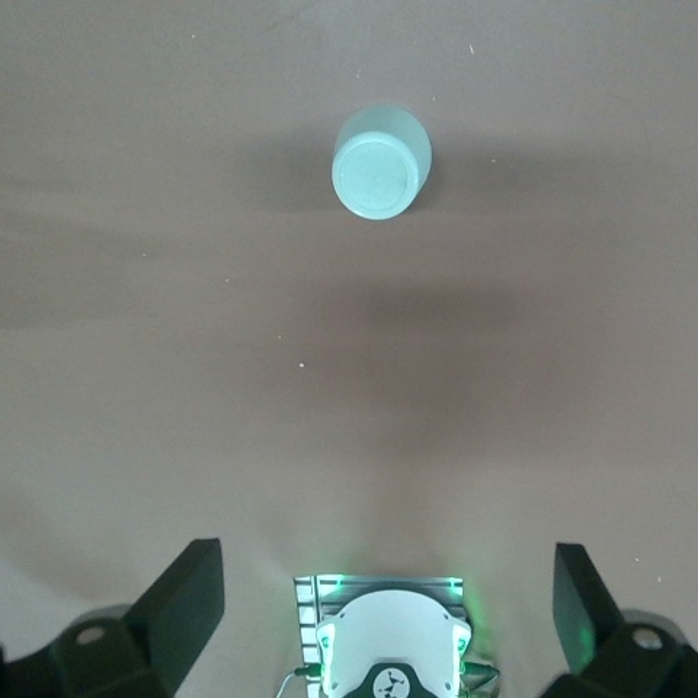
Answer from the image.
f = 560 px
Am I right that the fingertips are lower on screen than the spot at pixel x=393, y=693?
No

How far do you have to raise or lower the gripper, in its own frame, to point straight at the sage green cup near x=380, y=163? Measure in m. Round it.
Up by 0.16 m

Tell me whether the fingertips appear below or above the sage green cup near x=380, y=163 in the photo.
Below

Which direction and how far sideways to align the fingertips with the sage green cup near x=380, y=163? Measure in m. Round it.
Left by 0.02 m

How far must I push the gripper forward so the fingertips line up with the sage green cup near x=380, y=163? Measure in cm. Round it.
~21 cm

